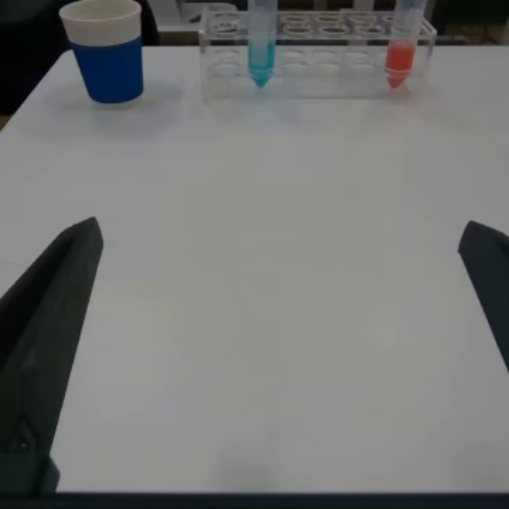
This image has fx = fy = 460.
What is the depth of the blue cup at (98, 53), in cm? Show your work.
True size: about 6.2 cm
Edges: (75, 54), (140, 52)
Apparent size = sqrt((140 - 75)^2 + (54 - 52)^2) = 65 px
Depth = focal length * true size / apparent size = 460 * 6.2 / 65 = 43.9 cm
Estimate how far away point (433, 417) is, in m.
0.236
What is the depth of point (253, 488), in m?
0.211
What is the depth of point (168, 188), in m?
0.379
